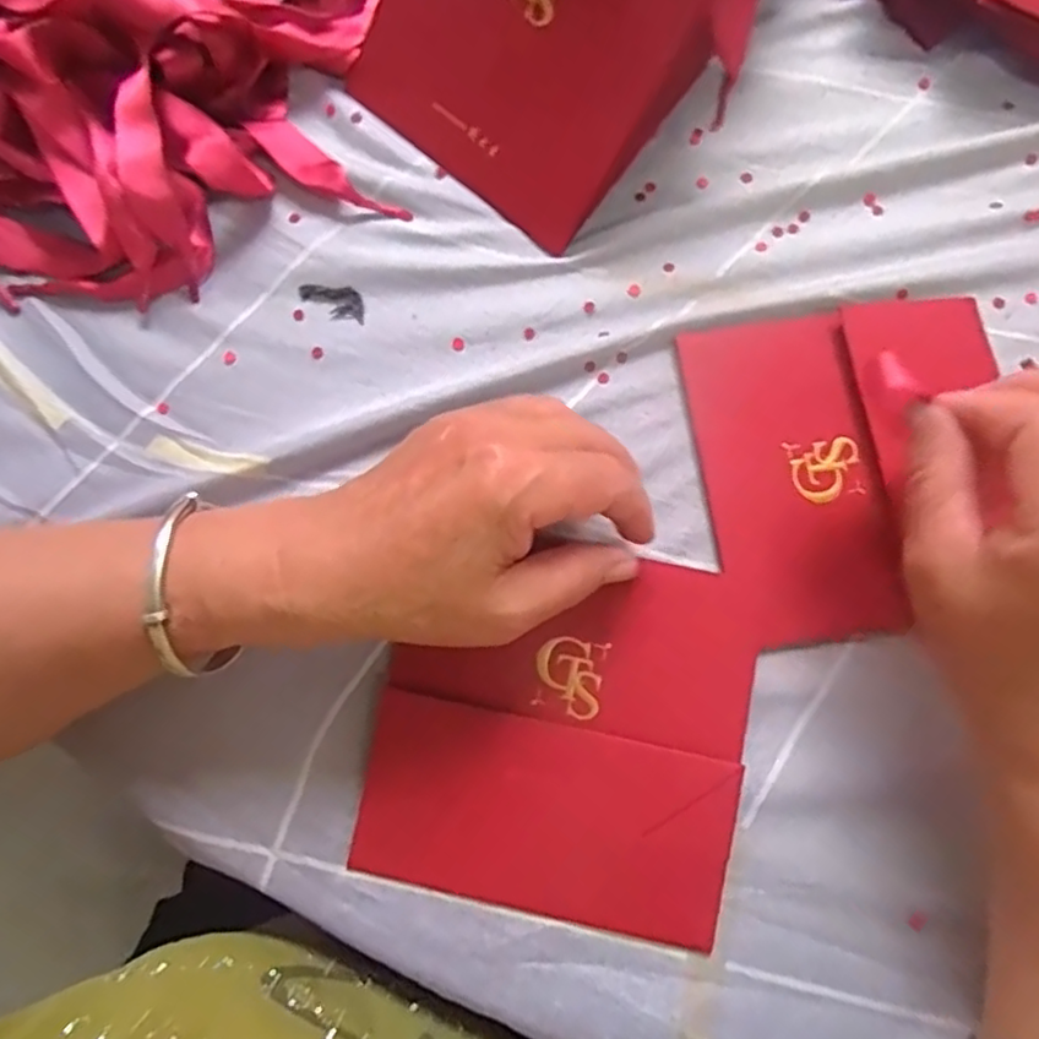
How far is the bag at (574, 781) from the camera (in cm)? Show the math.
Endpoints: (378, 702), (741, 776)
True size ≈ 14.4 cm
Apparent size = √((741 - 378)² + (776 - 702)²) = 370 px
Focal length ≈ 760 px
Distance = focal length × true size / apparent size = 760 × 14.4 / 370 = 29.6 cm
